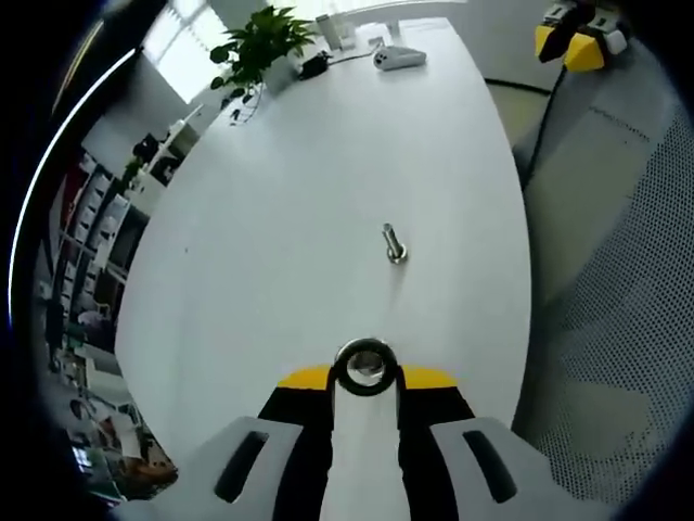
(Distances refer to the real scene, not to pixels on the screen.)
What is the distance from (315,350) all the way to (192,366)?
0.836ft

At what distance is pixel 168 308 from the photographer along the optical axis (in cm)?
36.6

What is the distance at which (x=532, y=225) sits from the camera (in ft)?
0.697

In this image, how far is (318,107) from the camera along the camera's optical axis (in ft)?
1.479

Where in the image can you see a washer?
[363, 366]

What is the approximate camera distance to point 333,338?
23.2 centimetres

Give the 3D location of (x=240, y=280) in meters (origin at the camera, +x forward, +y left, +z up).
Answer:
(0.310, 0.181, -0.022)

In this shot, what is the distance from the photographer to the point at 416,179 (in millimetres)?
275

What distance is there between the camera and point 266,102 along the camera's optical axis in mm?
625

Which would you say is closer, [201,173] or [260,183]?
[260,183]

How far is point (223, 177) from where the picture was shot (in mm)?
469

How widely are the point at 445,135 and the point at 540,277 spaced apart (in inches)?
9.51

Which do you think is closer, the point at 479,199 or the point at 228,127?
the point at 479,199

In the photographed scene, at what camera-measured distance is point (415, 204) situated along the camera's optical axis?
261 millimetres

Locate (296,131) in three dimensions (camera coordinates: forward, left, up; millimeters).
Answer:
(428, 142, 291)

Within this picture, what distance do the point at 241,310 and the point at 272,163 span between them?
11.49 inches

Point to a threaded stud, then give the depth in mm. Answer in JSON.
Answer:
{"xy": [392, 243], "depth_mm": 207}

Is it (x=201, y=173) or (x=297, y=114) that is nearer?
(x=297, y=114)

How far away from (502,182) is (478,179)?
0.032m

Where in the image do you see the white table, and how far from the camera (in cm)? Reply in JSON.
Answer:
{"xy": [271, 217], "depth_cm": 33.6}
